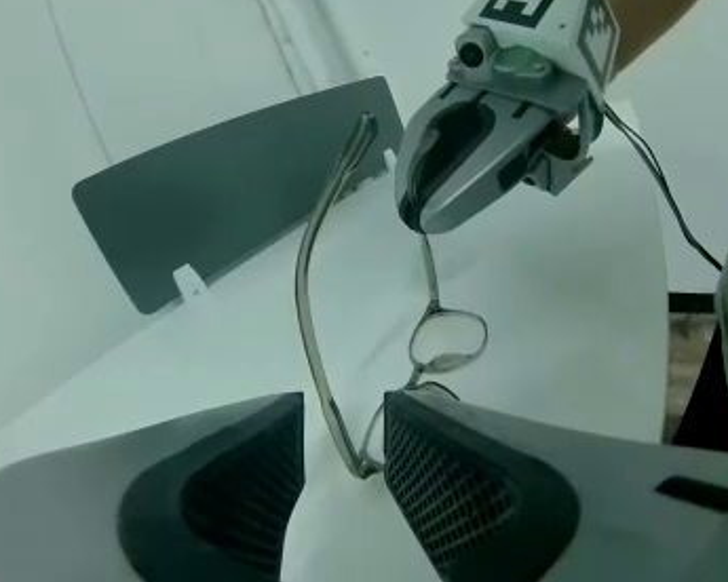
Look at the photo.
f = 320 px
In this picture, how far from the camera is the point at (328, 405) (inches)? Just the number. 8.1
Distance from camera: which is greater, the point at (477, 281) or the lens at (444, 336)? point at (477, 281)
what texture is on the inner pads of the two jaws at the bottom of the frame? crosshatched grid
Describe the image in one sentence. A pair of glasses with its arms opened out is between two grippers over a white surface, with a dark grey panel behind.
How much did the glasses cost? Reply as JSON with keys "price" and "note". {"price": null, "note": "can't tell the price from the photo"}
